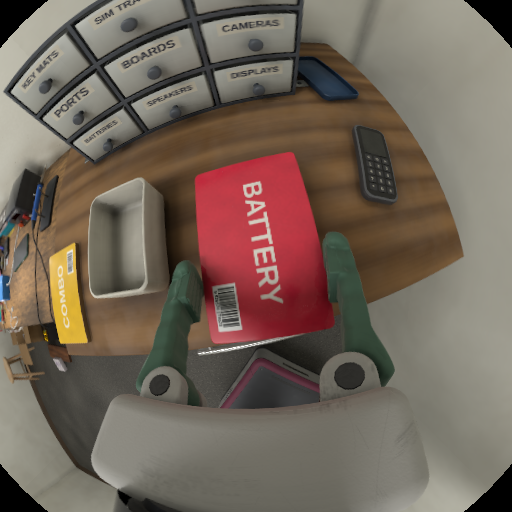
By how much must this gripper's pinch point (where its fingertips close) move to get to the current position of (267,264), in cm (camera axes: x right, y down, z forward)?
(0.6, 0.0, 0.0)

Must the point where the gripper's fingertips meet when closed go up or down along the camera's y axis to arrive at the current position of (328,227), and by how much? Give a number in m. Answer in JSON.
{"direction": "up", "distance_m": 0.035}

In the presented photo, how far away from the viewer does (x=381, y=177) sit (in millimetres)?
179

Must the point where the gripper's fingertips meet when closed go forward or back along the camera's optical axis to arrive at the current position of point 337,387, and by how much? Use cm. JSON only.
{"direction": "back", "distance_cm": 9.1}

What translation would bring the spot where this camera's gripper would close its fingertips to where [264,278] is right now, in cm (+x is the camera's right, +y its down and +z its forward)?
(0.3, 0.9, -0.1)

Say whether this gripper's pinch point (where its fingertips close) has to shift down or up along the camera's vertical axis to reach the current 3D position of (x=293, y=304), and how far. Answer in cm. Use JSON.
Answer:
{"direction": "down", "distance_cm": 2.6}

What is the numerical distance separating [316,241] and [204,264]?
8.2 cm

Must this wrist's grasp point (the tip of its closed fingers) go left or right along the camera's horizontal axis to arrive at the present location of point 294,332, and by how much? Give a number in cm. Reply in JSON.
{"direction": "right", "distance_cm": 2.3}

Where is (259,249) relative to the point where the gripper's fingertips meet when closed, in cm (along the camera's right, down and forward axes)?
(0.0, -1.1, 0.3)

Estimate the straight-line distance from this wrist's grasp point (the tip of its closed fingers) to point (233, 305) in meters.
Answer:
0.03

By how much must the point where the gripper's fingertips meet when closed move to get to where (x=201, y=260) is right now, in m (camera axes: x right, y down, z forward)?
(-0.043, -0.003, 0.009)

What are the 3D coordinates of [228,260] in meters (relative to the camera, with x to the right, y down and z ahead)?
(-0.020, 0.003, 0.141)

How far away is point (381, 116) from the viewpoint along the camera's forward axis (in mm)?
207

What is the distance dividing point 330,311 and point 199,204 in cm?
12.8

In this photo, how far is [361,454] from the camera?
0.02 meters

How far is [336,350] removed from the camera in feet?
3.02

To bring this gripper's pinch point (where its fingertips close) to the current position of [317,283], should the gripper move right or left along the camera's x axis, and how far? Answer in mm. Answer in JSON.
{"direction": "right", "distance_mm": 39}

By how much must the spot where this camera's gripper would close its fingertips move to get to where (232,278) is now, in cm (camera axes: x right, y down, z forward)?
(-1.9, 1.0, 0.2)

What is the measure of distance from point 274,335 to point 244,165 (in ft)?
0.44

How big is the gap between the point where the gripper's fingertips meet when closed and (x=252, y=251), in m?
0.01
